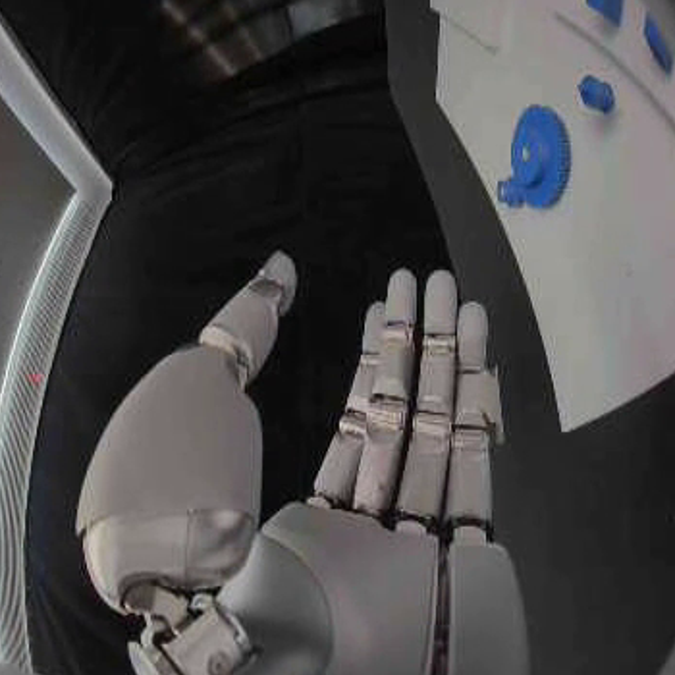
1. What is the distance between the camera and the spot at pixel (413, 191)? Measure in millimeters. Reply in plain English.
Measured from the camera, the spot at pixel (413, 191) is 912 millimeters away.
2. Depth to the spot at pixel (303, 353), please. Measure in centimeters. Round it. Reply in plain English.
From the viewpoint of this photo, the spot at pixel (303, 353) is 78 centimeters away.
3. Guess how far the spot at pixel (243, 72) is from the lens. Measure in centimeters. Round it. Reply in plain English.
From the lens, the spot at pixel (243, 72) is about 109 centimeters away.
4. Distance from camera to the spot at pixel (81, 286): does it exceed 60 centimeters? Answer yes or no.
yes
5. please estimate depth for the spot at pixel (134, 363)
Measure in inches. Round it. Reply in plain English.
The spot at pixel (134, 363) has a depth from the camera of 34 inches.
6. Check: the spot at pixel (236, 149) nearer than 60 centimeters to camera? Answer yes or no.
no
